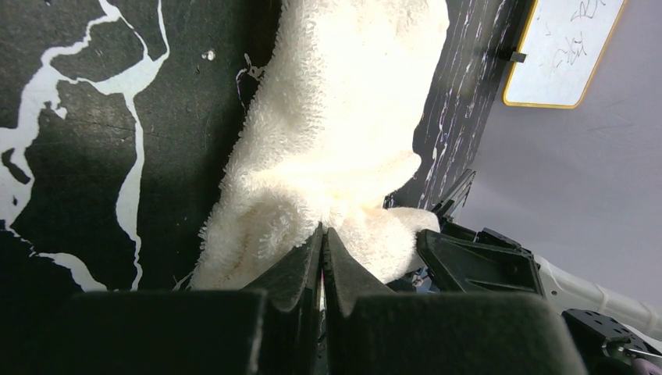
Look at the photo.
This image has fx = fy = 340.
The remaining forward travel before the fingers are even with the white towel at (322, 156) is 2 centimeters.
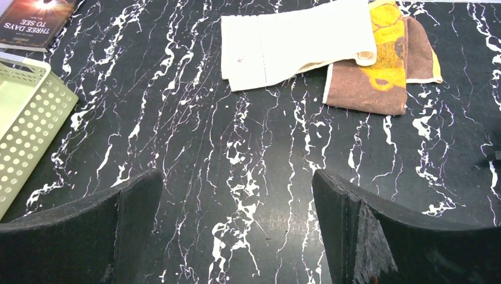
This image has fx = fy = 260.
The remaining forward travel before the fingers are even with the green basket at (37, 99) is 24 centimeters.
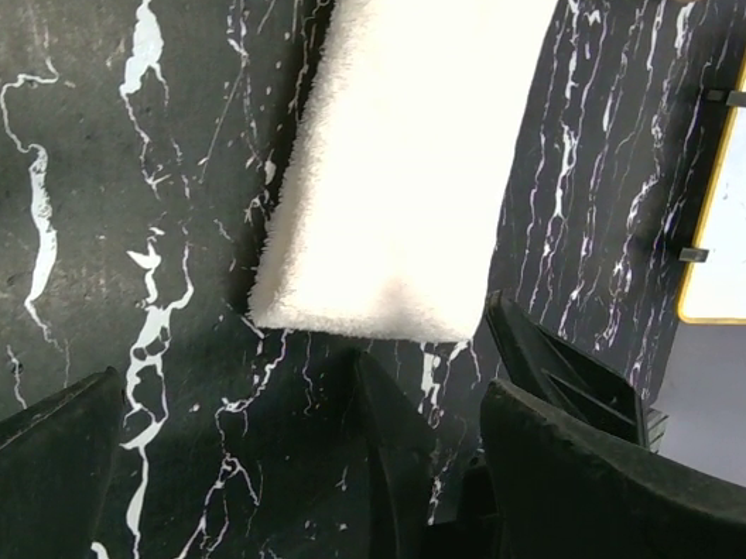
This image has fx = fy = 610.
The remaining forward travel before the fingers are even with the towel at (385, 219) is 12 centimeters.
